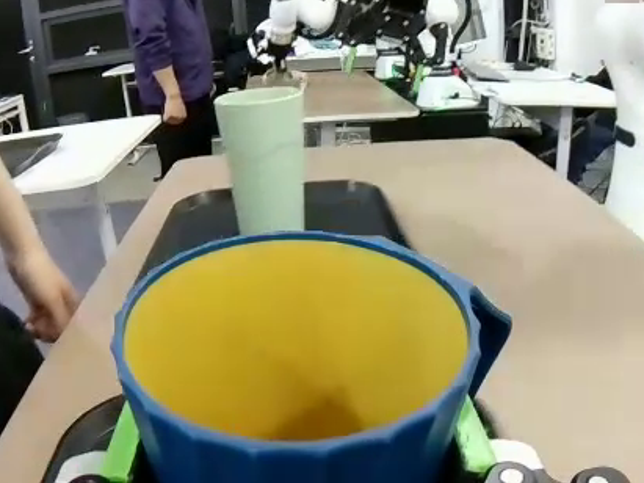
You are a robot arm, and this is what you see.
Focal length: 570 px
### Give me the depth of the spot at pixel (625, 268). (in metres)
0.510 metres

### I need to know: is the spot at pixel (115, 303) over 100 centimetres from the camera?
no

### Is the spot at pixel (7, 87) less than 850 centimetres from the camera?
yes

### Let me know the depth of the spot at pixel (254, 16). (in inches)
171.3 inches

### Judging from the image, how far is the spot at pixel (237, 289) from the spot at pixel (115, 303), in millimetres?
395 millimetres

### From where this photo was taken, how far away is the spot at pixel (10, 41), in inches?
160.0 inches

